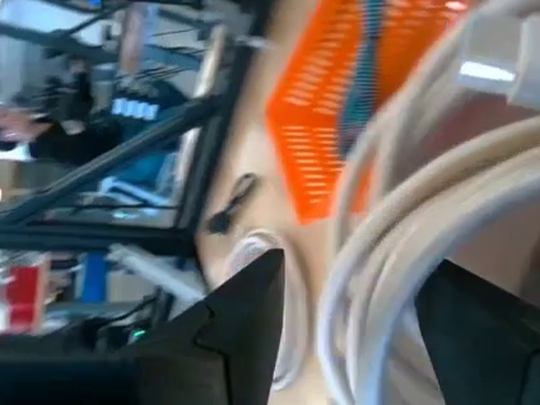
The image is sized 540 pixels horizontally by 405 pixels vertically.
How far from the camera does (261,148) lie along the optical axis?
1.461 feet

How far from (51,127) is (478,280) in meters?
2.370

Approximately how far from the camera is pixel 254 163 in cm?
46.0

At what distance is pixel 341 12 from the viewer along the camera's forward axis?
0.254 meters

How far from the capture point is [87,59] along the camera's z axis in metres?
1.937

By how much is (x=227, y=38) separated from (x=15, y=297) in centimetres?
400.3

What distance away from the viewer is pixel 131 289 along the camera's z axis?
4.615 metres

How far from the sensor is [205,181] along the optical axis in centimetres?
57.9

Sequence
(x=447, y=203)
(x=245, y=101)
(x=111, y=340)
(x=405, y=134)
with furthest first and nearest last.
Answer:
1. (x=111, y=340)
2. (x=245, y=101)
3. (x=405, y=134)
4. (x=447, y=203)

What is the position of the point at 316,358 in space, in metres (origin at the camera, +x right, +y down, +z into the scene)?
(0.036, 0.120, 0.317)

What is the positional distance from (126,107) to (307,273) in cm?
171.4

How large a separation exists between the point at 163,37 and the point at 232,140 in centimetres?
136.0

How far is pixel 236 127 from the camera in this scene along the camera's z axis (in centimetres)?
51.8

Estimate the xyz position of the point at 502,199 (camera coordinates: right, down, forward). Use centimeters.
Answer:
(4.6, -0.1, 7.8)

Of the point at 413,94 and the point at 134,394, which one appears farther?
the point at 413,94

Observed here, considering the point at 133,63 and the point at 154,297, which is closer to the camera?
the point at 154,297

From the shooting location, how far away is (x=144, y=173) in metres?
2.401

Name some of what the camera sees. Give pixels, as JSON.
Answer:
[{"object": "white USB cable", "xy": [469, 212]}]
